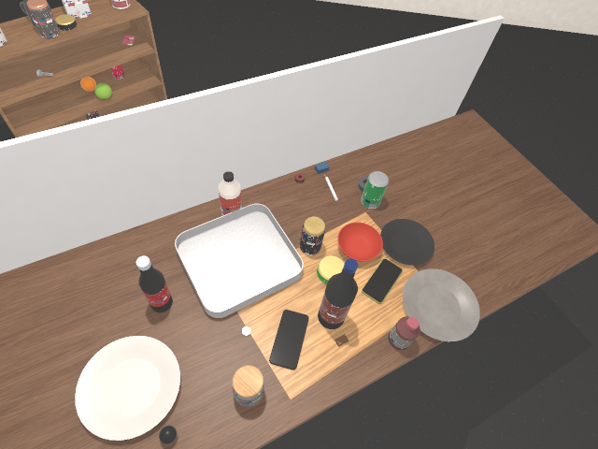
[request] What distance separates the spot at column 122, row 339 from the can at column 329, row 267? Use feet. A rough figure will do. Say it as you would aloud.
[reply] two feet
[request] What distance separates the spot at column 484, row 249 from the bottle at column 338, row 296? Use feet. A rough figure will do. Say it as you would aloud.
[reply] two feet
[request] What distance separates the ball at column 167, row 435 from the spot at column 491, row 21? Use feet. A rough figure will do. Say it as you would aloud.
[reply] five feet
